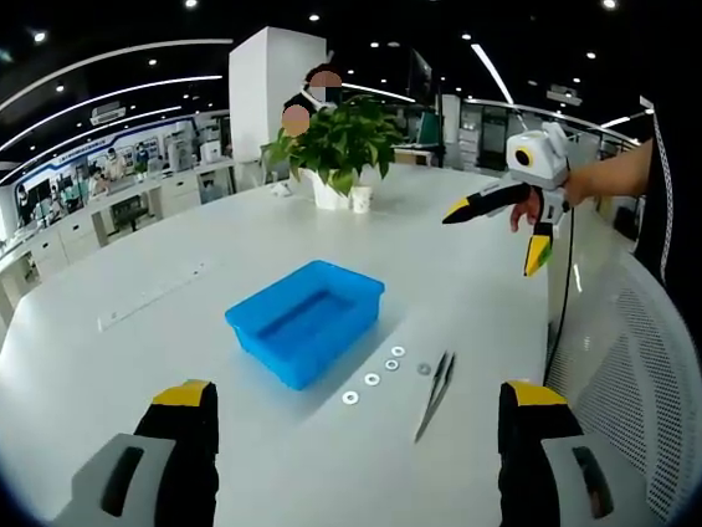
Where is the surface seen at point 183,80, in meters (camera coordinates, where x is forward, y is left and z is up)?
(3.405, 3.309, 3.599)

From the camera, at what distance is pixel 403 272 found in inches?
17.67

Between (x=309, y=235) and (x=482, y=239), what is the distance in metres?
0.414

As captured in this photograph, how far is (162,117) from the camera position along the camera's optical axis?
3.817m

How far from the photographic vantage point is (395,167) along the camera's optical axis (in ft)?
5.210

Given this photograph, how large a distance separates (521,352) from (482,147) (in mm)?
5949

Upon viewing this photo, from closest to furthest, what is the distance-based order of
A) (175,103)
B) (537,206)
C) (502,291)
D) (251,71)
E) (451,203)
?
(537,206), (502,291), (451,203), (251,71), (175,103)

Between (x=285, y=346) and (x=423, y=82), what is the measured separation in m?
1.896

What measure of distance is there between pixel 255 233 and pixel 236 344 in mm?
391

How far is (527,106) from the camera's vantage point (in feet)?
12.608

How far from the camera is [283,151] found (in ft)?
2.125

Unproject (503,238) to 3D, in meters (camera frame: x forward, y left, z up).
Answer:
(0.587, -0.388, 0.067)

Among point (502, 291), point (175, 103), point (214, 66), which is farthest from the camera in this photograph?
point (175, 103)

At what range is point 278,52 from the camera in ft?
7.914

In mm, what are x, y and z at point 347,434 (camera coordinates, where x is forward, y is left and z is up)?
(201, 4, -154)

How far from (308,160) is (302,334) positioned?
0.474 meters

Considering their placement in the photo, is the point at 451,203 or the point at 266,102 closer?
the point at 451,203

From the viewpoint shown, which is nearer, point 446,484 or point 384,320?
point 446,484

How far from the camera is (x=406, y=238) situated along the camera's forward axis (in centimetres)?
58.3

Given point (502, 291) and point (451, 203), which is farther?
point (451, 203)

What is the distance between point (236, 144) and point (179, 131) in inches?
95.13

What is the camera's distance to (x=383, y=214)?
728 millimetres

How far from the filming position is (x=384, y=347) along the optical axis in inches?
11.78
